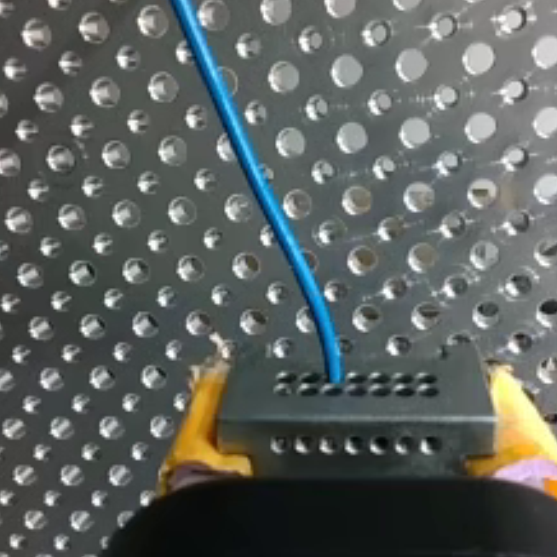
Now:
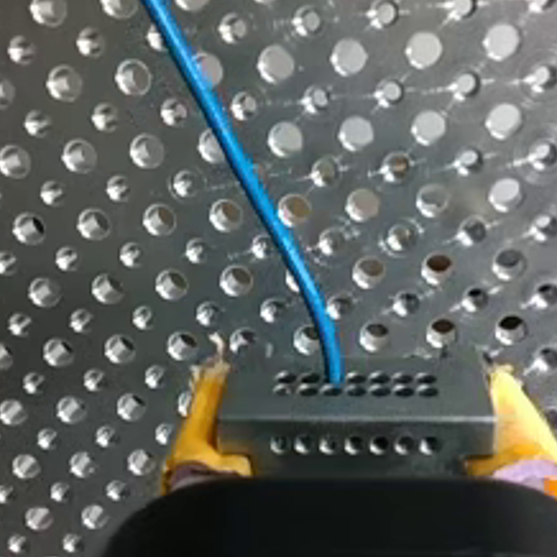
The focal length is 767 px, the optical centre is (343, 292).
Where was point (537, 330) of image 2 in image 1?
out of view
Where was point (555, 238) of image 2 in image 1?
out of view
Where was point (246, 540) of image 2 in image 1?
on the gripper
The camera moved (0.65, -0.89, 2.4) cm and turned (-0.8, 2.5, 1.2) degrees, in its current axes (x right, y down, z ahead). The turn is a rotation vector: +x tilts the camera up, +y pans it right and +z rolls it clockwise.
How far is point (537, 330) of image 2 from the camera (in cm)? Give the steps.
In image 1: out of view, so can't triangulate
Estimated depth ≈ 22.5 cm
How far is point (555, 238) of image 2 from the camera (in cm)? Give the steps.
In image 1: out of view, so can't triangulate
Estimated depth ≈ 21.6 cm
